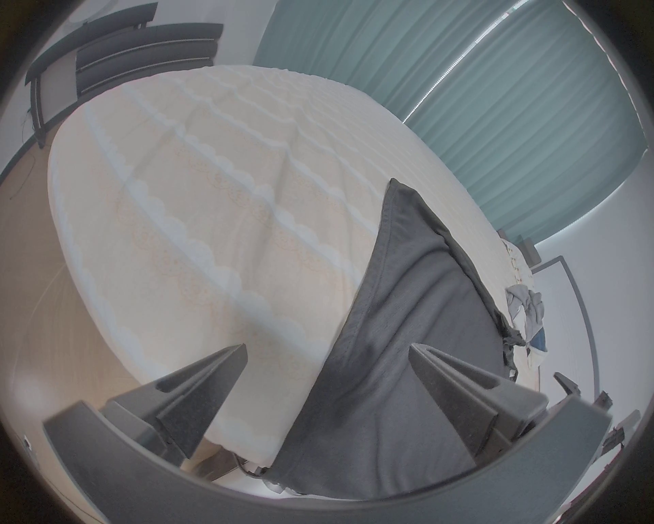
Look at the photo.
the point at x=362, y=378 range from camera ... 12.1 centimetres
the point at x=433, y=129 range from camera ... 104.1 centimetres
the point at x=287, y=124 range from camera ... 21.8 centimetres
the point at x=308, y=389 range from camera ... 10.5 centimetres
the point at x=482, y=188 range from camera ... 111.5 centimetres
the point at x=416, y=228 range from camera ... 26.2 centimetres
